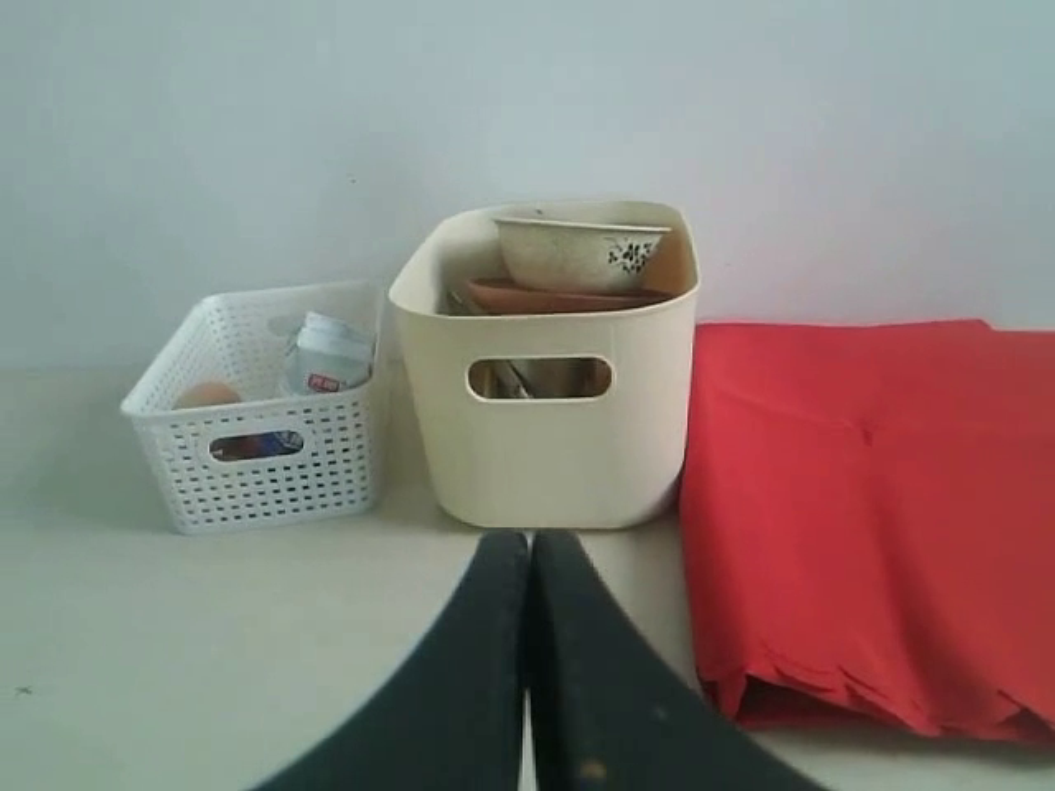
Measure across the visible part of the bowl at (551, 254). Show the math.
True size ≈ 10.3 cm
Edges: (501, 251), (649, 261)
Size in the image = √((649 − 501)² + (261 − 251)²) = 148 px
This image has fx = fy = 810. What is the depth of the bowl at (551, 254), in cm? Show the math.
Distance = focal length × true size ÷ size in the image = 810 × 10.3 ÷ 148 = 56.4 cm
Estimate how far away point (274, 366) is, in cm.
68.8
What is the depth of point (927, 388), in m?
0.583
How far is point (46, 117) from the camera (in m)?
0.672
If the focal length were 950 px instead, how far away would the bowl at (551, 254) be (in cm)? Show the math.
Distance = focal length × true size ÷ size in the image = 950 × 10.3 ÷ 148 = 66.1 cm
